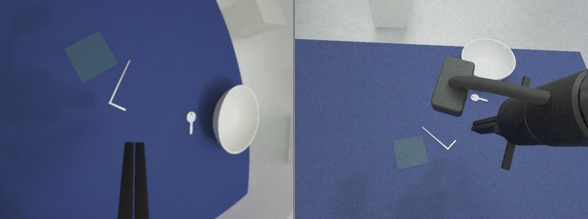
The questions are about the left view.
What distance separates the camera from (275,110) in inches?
57.40

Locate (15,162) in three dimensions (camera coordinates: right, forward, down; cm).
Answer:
(-23.4, 20.9, 9.9)

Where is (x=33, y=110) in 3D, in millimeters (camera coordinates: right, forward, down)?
(-185, 218, 3)

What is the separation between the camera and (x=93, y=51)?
0.242 meters

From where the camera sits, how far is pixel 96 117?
25.4 cm

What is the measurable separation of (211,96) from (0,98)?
41.1 cm

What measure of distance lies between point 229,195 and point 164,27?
0.472m

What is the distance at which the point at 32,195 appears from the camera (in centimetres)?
22.1

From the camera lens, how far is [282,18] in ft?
2.899

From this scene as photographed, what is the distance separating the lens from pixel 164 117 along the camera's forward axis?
29.3 centimetres

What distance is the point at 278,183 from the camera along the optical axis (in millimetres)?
1742

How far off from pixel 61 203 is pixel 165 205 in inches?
8.56

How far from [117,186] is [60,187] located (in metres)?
0.107

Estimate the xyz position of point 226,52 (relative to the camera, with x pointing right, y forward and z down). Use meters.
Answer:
(0.193, 0.335, -0.134)

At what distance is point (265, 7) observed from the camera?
786 millimetres

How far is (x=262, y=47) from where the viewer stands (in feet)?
4.338
